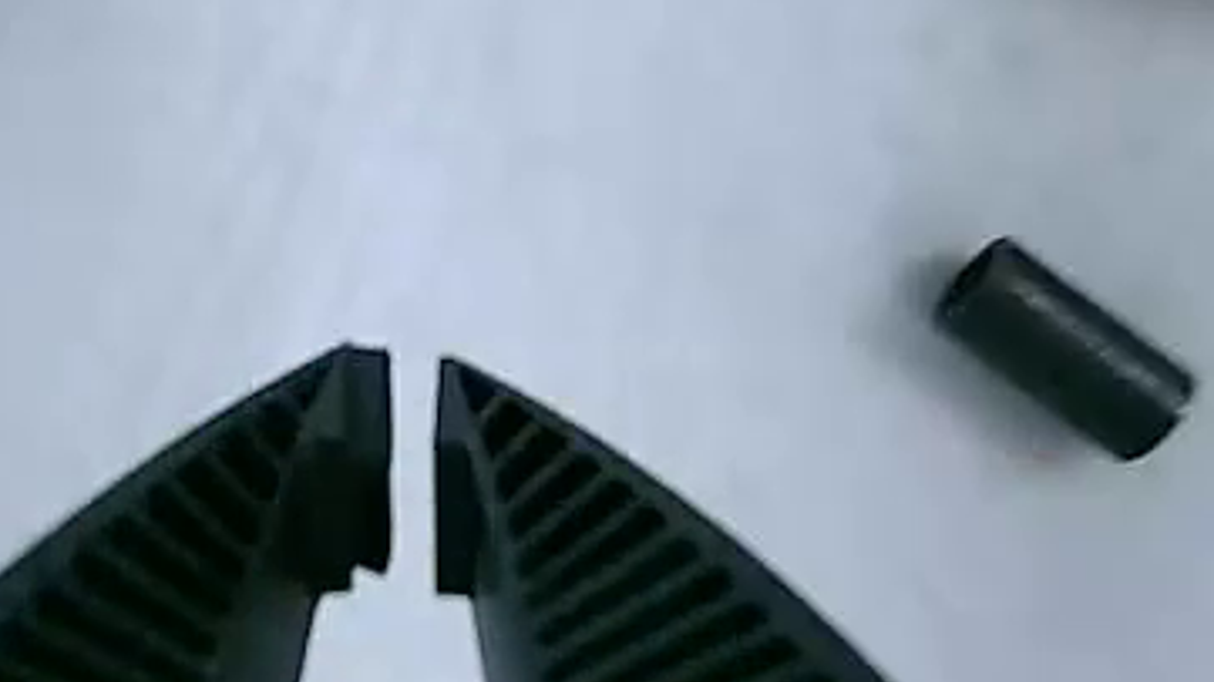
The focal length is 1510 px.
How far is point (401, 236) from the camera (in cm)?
24.0
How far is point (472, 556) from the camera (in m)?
0.115
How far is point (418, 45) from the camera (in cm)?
24.5
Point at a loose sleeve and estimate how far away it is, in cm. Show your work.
Position in the image: (1064, 351)
Endpoints: (1029, 398), (1098, 306)
Span in pixels = √((1098 - 1029)² + (398 - 306)²) = 115 px
True span ≈ 1.7 cm
Depth = focal length · true span / span in pixels = 1510 · 1.7 / 115 = 22.3 cm
